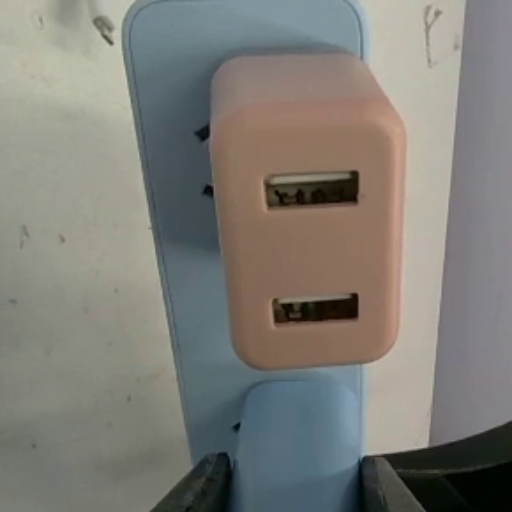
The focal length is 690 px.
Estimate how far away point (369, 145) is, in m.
0.096
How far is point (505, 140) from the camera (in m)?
0.642
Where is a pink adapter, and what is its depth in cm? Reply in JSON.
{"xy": [308, 129], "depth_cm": 9.4}
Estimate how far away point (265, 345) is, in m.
0.109
